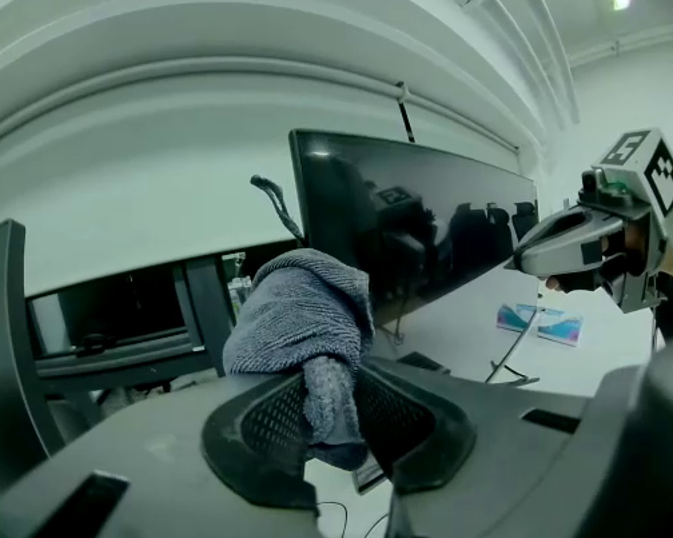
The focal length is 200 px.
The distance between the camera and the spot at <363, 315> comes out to 0.10 meters.
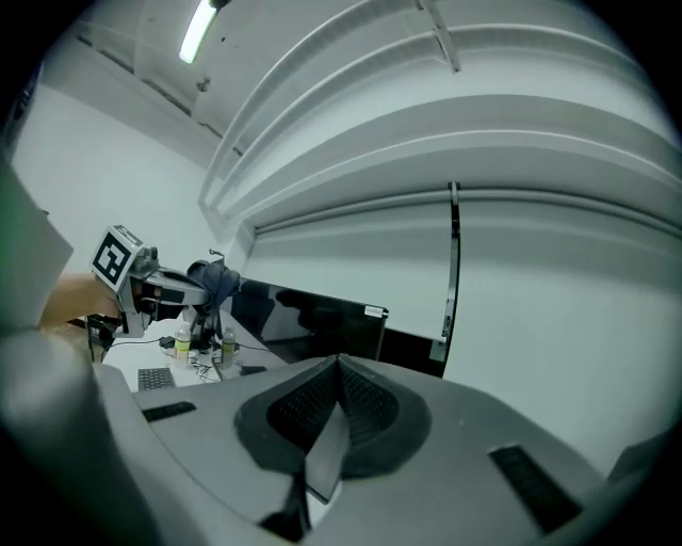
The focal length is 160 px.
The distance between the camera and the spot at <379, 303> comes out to 0.63 meters.
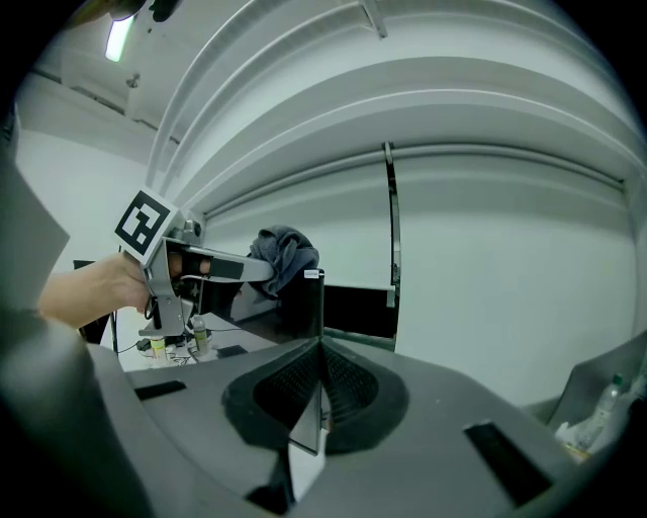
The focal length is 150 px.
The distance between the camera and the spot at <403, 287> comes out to 0.51 meters.
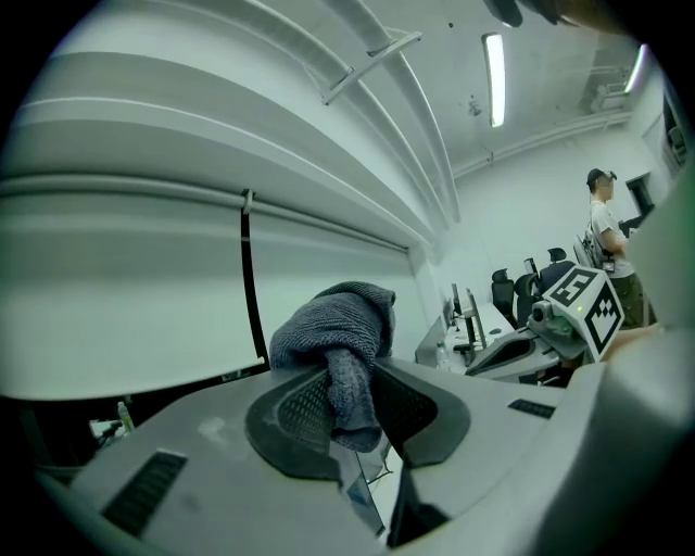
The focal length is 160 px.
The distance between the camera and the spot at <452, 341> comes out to 1.19 meters.
